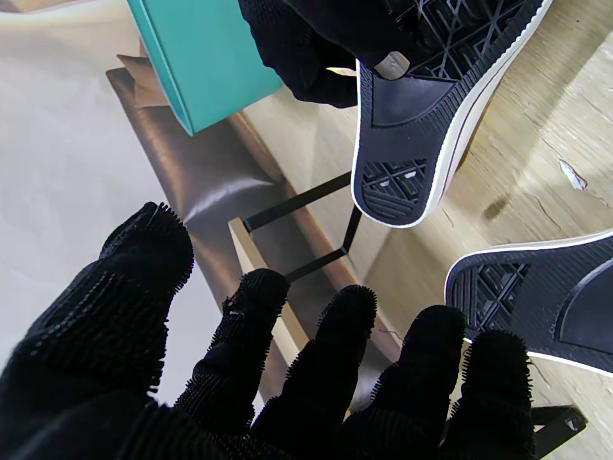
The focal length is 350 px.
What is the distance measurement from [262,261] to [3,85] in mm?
627

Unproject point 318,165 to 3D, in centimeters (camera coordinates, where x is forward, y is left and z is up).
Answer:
(50.1, -1.5, 9.0)

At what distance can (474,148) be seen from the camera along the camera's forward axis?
0.840 feet

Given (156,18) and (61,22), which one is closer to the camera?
(156,18)

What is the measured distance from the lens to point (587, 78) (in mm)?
181

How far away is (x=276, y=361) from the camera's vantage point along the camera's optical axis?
1.579 feet

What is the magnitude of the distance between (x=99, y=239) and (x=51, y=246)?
0.071 metres

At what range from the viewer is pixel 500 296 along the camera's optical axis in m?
0.205

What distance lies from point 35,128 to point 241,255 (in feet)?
1.656

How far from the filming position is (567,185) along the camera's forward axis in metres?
0.211

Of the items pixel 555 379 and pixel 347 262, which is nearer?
pixel 555 379

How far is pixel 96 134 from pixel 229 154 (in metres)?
0.237

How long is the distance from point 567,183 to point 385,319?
0.324 meters

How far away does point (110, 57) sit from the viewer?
2.148 feet

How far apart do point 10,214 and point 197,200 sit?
0.294 metres

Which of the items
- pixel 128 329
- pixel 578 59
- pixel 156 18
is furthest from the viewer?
pixel 156 18

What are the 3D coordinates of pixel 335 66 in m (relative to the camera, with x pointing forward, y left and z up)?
(0.233, -0.018, 0.105)

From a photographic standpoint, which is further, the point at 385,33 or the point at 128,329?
the point at 385,33

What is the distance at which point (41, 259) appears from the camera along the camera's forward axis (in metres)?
0.491

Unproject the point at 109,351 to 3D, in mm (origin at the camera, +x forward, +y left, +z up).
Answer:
(58, 35, -22)

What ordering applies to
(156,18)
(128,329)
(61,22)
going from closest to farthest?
(128,329), (156,18), (61,22)

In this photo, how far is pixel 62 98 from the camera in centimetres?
59.4

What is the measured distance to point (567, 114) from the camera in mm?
196
